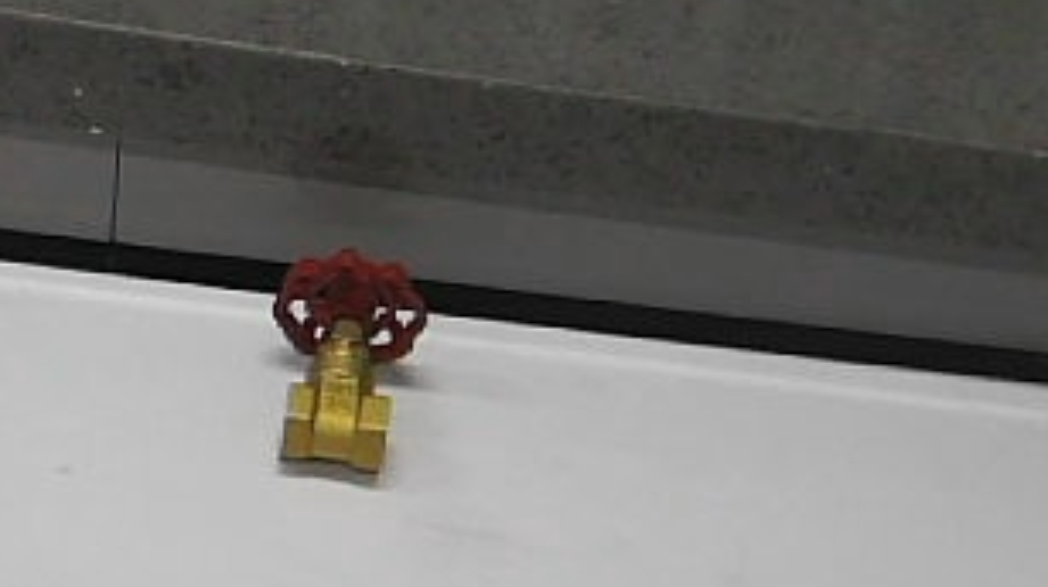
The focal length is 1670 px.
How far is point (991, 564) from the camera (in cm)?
54.4
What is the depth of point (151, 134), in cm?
58.5
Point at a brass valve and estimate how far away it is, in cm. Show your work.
Pixel: (336, 418)
Edge pixels: (293, 386), (391, 403)
Apparent size = √((391 - 293)² + (403 - 386)²) = 99 px
Physical size ≈ 3.2 cm
Distance = focal length · physical size / apparent size = 1670 · 3.2 / 99 = 54.0 cm
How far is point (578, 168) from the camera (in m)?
0.587
